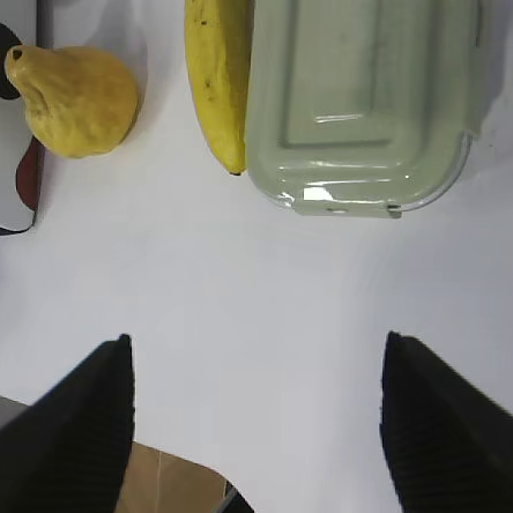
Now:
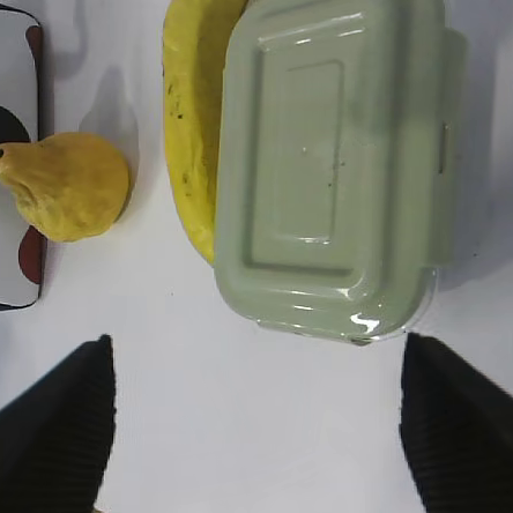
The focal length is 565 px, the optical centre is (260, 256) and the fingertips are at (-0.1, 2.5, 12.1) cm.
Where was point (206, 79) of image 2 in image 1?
out of view
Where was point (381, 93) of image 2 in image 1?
out of view
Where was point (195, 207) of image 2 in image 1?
[218, 112]
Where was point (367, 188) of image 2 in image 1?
[408, 62]
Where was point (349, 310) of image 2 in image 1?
[388, 178]
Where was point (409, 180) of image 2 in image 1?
[449, 51]
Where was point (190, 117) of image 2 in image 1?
[214, 22]
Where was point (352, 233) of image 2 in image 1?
[392, 106]
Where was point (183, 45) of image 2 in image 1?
out of view
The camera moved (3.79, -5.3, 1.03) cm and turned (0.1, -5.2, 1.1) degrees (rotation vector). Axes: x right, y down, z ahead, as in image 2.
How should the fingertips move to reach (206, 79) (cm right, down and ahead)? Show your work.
In image 1: out of view, so can't triangulate
Depth by eye ≈ 30.9 cm
Right of the camera = (x − centre x) × depth / focal length = (206 − 260) × 30.9 / 565 = -3.0 cm
Down from the camera = (y − centre y) × depth / focal length = (79 − 256) × 30.9 / 565 = -9.7 cm
From the fingertips = (right, down, depth) − fingertips = (-3.0, -9.7, 30.9) − (-0.1, 2.5, 12.1) = (-2.9, -12.2, 18.8) cm
Is that point where the fingertips would close? no
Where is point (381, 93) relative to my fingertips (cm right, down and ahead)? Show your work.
In image 1: out of view, so can't triangulate
Depth by eye ≈ 20.9 cm
Right of the camera = (x − centre x) × depth / focal length = (381 − 260) × 20.9 / 565 = 4.5 cm
Down from the camera = (y − centre y) × depth / focal length = (93 − 256) × 20.9 / 565 = -6.0 cm
From the fingertips = (right, down, depth) − fingertips = (4.5, -6.0, 20.9) − (-0.1, 2.5, 12.1) = (4.6, -8.5, 8.8) cm
Is that point where the fingertips would close? no
